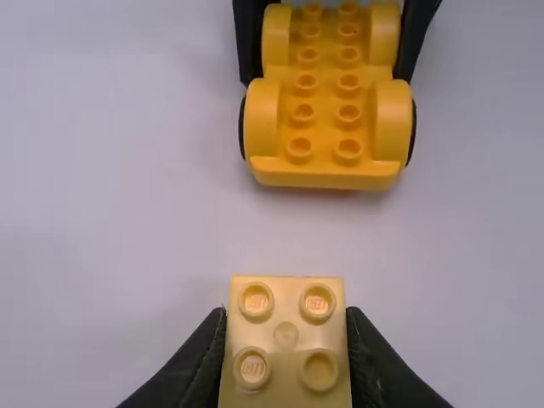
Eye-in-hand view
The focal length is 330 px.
Depth estimate for pixel 97,380, please. Report lengths in centimetres. Roughly is fine. Answer in JSON.
=> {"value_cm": 10}
Checking: how far is pixel 420,229 from pixel 217,376? Report lengths in centimetres. Roughly is fine. Answer in JSON.
=> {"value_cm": 8}
Estimate how far from the lens pixel 420,229 is. Report lengths in centimetres. Roughly is fine. Answer in JSON.
=> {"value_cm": 12}
How far back from the lens is pixel 404,337? Report lengths in centimetres. Roughly is fine. Answer in JSON.
=> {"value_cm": 10}
How far apart, point to point, are pixel 387,333 and pixel 329,315? Report lengths in centimetres. Roughly is fine. Answer in JSON.
=> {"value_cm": 3}
What's the distance from my viewpoint to pixel 222,292? Report lengths in centimetres. Roughly is fine. Answer in JSON.
=> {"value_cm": 11}
I need to know if pixel 387,333 is closer than 20 cm to the camera. Answer in JSON.
=> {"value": true}
